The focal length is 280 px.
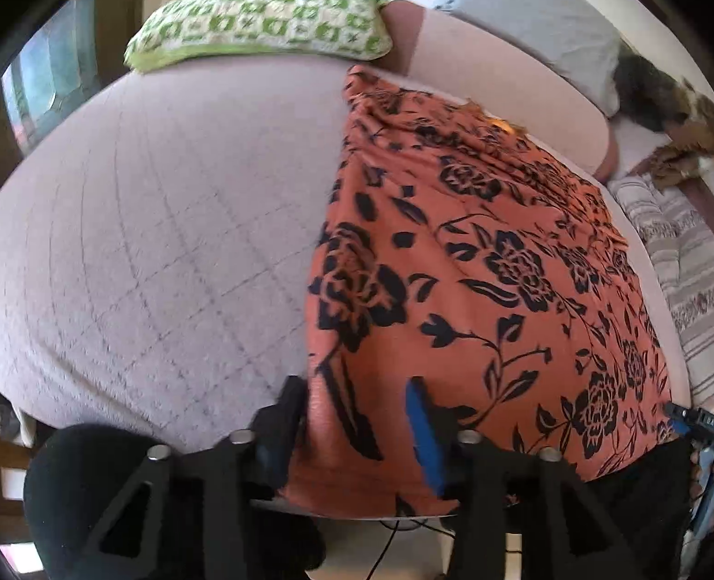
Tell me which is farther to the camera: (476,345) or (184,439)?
(476,345)

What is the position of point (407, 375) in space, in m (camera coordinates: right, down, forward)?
(0.024, 0.040, 0.129)

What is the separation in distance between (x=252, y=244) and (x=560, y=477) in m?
0.177

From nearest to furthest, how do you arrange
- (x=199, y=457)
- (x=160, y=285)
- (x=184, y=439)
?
1. (x=199, y=457)
2. (x=184, y=439)
3. (x=160, y=285)

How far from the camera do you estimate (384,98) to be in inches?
10.55

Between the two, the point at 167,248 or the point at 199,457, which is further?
the point at 167,248

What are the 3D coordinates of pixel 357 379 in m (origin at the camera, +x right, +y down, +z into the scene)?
(0.000, 0.039, 0.120)

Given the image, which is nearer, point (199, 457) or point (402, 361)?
point (199, 457)

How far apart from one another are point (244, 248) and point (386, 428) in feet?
0.403

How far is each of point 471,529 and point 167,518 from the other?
6.8cm

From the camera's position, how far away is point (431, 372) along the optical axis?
13.1 centimetres

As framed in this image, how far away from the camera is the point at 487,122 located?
0.327m

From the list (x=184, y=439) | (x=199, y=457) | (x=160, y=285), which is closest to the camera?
(x=199, y=457)

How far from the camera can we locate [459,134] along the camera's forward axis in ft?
0.860

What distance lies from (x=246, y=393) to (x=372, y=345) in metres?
0.064

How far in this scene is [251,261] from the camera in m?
0.153

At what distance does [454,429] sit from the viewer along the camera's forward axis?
78mm

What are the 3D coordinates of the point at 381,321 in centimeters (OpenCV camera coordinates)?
(1.3, 1.6, 14.3)

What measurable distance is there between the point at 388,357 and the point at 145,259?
15.1 centimetres

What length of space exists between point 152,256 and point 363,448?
0.155 metres

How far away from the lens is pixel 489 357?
139 mm

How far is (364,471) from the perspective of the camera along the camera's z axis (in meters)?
0.100

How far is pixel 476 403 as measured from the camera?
0.125 m
